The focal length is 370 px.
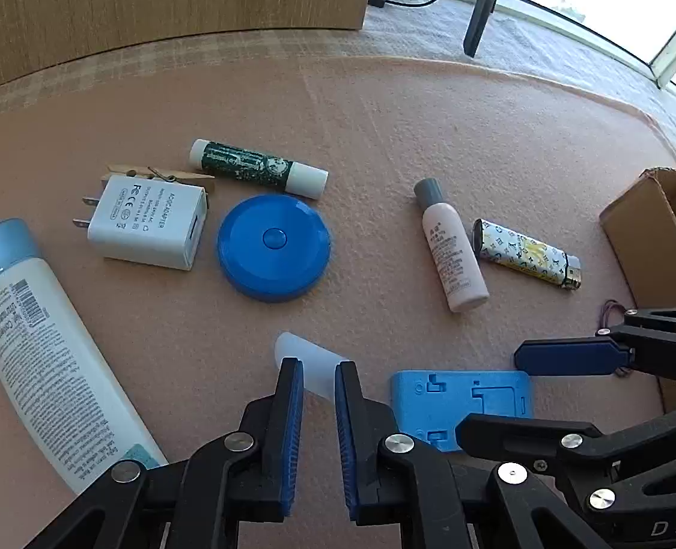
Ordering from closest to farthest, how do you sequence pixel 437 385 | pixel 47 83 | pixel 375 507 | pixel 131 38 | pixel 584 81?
1. pixel 375 507
2. pixel 437 385
3. pixel 47 83
4. pixel 131 38
5. pixel 584 81

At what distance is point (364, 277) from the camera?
0.575ft

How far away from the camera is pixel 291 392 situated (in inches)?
3.94

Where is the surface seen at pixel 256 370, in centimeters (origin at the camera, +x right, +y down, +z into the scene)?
(-3.3, 4.0, 14.7)

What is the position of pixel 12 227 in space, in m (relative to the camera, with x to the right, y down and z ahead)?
(-0.147, -0.021, 0.118)

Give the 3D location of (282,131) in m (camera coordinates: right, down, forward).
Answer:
(-0.032, -0.084, 0.203)

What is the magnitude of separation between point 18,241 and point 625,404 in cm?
35.5

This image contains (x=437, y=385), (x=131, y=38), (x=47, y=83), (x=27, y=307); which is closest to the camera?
(x=27, y=307)

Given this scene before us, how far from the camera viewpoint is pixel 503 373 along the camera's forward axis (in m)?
0.16

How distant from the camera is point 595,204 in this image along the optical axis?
0.25 metres

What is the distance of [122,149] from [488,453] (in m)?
0.23

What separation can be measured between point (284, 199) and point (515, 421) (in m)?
0.14

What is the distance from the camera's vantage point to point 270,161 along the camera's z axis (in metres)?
0.17

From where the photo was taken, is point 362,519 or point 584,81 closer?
point 362,519

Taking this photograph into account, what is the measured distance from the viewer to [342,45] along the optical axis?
0.26m

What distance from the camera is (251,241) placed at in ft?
0.51

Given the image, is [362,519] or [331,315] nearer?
[362,519]

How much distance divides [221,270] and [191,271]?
0.01m

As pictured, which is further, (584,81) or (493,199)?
(584,81)

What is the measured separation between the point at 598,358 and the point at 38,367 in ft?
0.78

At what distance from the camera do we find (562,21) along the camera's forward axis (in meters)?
0.46

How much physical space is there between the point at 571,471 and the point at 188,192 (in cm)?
17.8

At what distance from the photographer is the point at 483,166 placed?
230 millimetres
